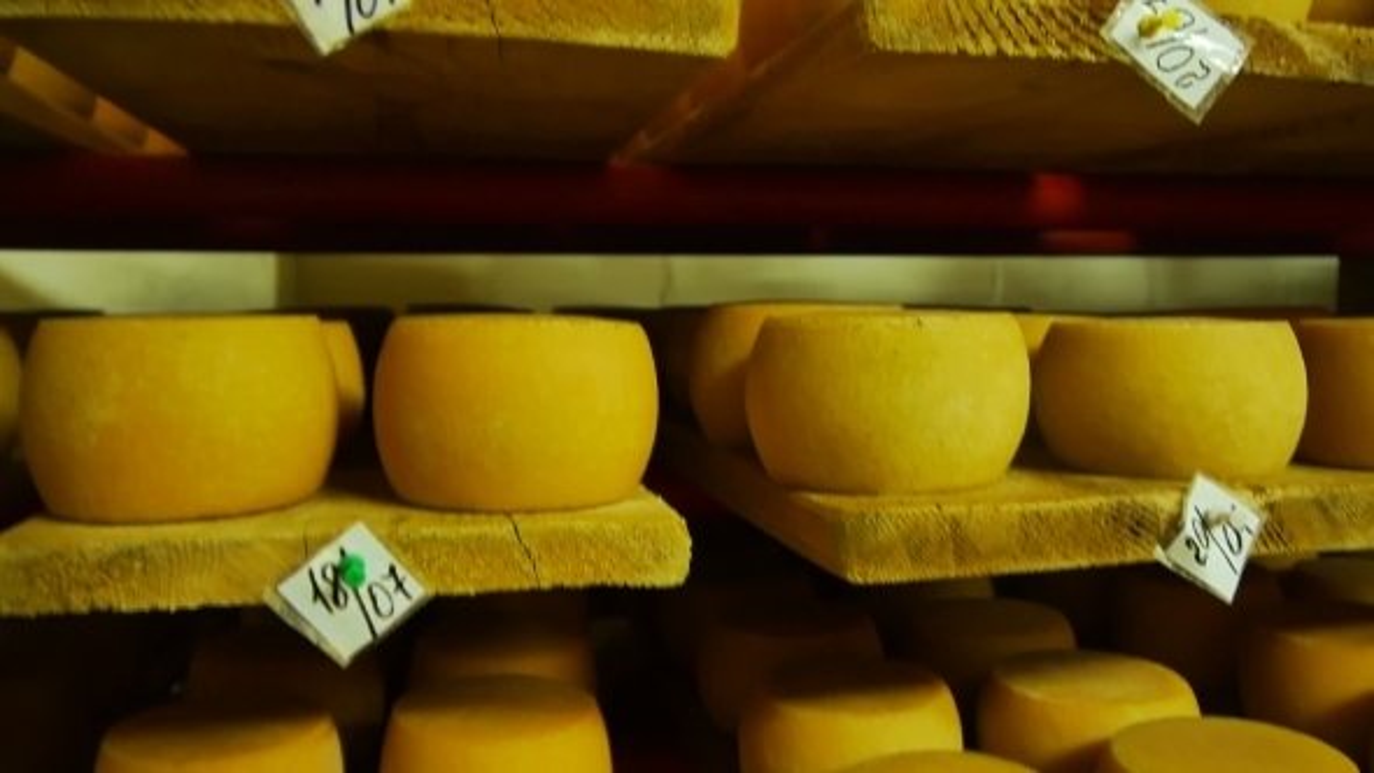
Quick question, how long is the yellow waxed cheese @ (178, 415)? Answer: Probably 20.2 cm.
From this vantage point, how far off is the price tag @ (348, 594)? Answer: 116.6 cm.
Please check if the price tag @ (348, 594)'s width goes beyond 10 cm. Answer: No
